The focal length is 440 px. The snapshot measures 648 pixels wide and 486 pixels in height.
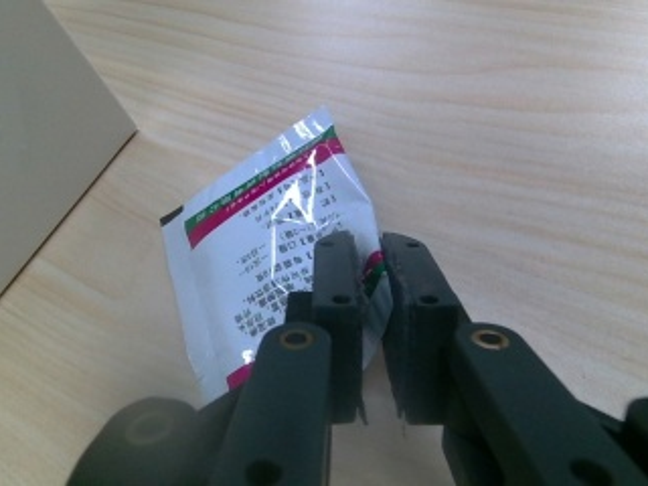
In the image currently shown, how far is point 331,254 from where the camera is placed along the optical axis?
95mm

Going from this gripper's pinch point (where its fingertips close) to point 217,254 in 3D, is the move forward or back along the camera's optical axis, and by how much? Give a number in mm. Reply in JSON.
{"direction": "forward", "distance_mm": 18}

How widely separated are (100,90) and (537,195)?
6.09 inches

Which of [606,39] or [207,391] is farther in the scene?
[606,39]

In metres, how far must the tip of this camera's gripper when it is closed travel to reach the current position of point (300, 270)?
0.02

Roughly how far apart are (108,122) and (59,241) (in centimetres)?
4.8

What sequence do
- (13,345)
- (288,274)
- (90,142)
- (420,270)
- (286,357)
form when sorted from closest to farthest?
(286,357)
(420,270)
(288,274)
(13,345)
(90,142)

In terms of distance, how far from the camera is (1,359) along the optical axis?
5.46 inches

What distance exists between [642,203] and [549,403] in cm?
10.1

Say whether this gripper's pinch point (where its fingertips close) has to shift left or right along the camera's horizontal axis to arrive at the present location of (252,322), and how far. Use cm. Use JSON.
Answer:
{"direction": "left", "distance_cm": 2.7}

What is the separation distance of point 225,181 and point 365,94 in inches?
2.51

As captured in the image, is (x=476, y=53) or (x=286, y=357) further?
(x=476, y=53)

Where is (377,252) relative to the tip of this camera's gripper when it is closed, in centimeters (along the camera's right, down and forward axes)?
(0.3, -0.4, -0.8)

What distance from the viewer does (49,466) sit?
0.391 ft

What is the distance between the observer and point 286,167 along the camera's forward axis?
0.14 m

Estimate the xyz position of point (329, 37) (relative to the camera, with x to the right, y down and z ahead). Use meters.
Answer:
(0.002, -0.089, 0.190)

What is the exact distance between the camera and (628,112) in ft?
0.47

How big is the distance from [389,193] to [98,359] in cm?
10.4

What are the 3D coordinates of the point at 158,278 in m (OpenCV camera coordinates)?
(-0.054, 0.012, 0.143)

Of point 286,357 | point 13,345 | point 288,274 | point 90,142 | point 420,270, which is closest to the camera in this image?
point 286,357

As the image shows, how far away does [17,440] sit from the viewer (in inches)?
4.90

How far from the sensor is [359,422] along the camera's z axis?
0.11 meters

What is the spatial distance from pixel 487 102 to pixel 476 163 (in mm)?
28

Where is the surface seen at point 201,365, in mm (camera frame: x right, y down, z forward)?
(-31, 31, 111)

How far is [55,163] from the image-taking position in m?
0.15

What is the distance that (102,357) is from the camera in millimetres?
132
